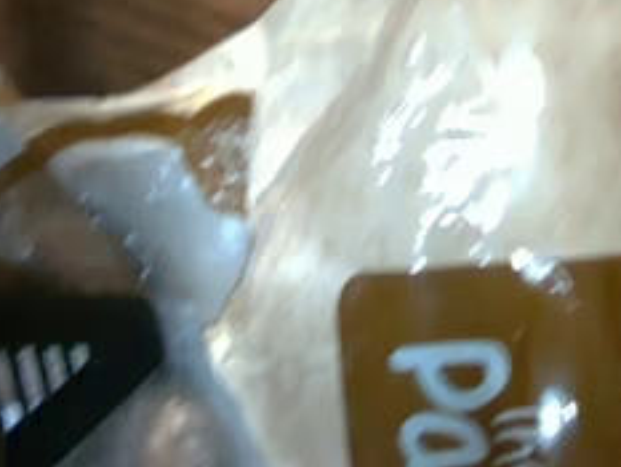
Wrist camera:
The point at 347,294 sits 5.4 inches from the camera.
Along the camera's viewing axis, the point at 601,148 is 4.2 inches out.
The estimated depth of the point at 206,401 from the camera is 6.9 inches.
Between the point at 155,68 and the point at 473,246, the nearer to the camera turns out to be the point at 473,246.
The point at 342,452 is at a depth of 5.7 inches.
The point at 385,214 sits 5.2 inches from the camera.
